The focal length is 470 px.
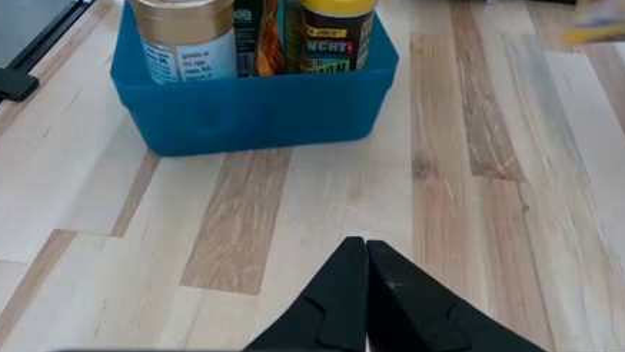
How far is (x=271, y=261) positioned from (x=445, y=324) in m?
0.219

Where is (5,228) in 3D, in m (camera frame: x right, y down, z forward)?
(-0.188, 0.032, 0.287)

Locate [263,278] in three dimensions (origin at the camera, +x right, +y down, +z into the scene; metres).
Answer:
(-0.028, 0.059, 0.270)

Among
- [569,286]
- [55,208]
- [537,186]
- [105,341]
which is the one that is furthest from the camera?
[537,186]

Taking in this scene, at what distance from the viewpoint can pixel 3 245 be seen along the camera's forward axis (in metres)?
0.278

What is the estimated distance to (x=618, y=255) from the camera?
0.950 ft

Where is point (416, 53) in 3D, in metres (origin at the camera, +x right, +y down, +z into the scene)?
(0.099, -0.115, 0.437)

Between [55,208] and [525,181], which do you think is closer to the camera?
[55,208]

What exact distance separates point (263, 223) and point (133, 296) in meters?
0.086

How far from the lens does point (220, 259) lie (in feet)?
0.910

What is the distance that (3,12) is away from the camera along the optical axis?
2023 mm

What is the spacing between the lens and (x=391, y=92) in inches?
15.55

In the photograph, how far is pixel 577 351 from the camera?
247 millimetres

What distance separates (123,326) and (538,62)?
413mm

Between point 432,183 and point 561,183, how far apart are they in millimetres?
95

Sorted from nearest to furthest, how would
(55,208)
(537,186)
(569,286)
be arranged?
(569,286) < (55,208) < (537,186)

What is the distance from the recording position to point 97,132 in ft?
1.138

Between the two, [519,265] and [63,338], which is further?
[519,265]

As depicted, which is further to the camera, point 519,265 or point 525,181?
point 525,181

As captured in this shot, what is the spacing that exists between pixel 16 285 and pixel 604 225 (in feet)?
1.200

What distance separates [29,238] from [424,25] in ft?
1.289

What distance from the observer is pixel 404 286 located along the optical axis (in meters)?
0.079

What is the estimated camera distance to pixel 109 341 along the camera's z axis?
0.792ft
